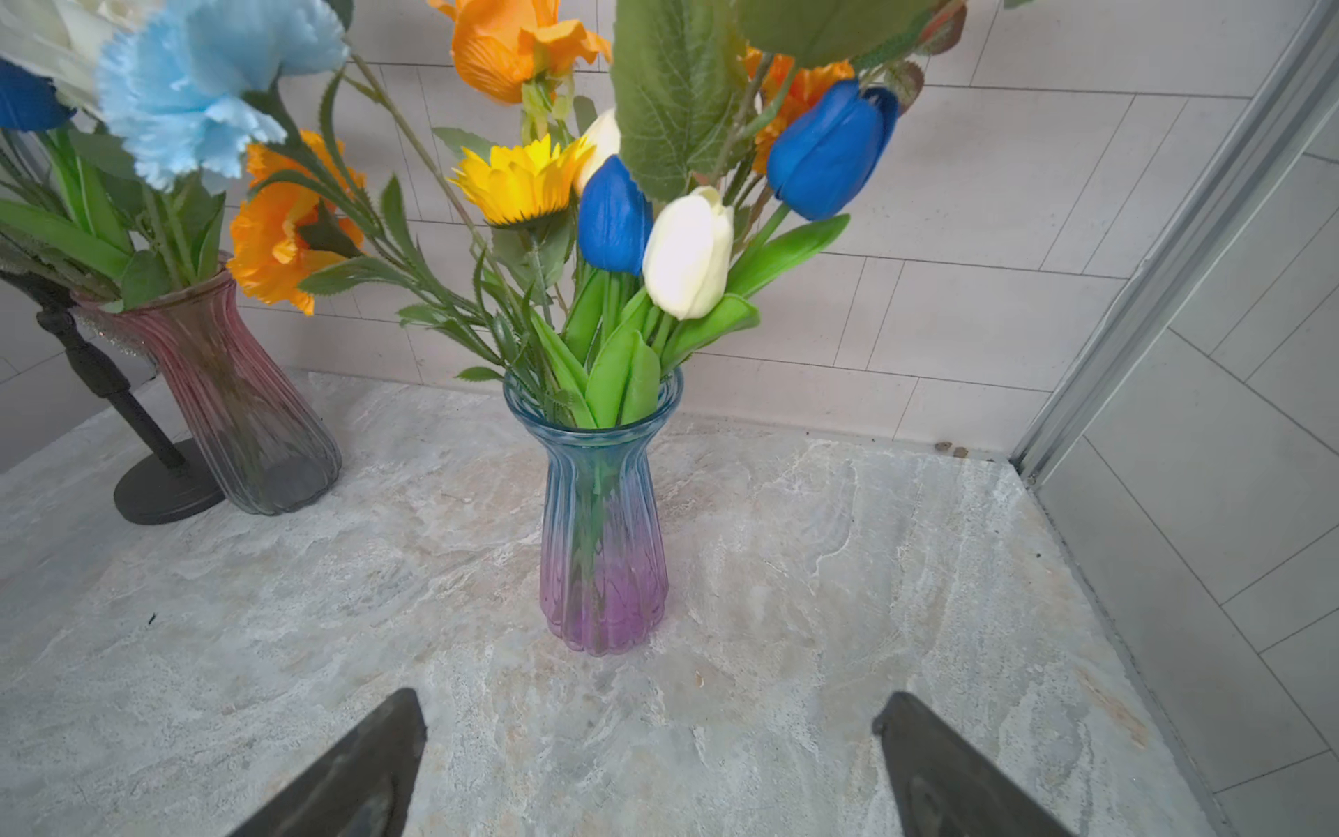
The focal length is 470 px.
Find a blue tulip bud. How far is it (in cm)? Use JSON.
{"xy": [830, 149], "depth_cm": 15.6}
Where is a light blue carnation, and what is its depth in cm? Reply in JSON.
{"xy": [211, 50], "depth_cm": 13.2}
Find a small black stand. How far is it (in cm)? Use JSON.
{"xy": [164, 489], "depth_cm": 47.5}
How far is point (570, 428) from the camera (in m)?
0.242
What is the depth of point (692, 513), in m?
0.479
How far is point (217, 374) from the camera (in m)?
0.398
